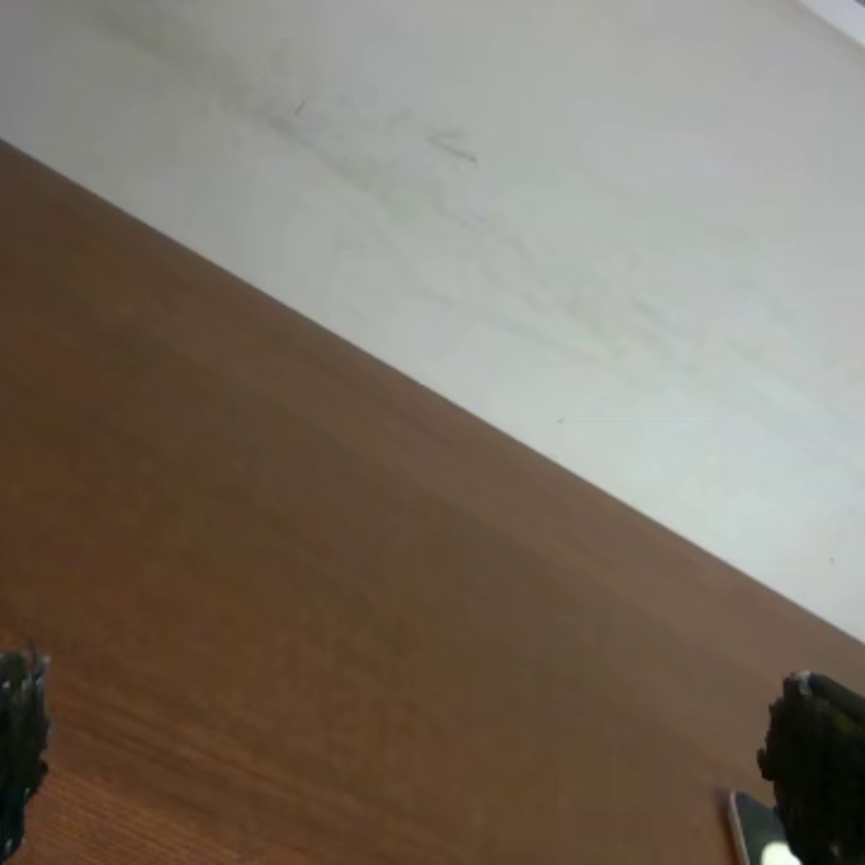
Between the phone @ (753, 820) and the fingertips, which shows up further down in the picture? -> the phone @ (753, 820)
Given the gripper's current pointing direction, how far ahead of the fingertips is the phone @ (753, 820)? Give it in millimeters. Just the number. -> 205
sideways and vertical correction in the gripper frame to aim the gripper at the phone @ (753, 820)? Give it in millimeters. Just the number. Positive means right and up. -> 174, -287
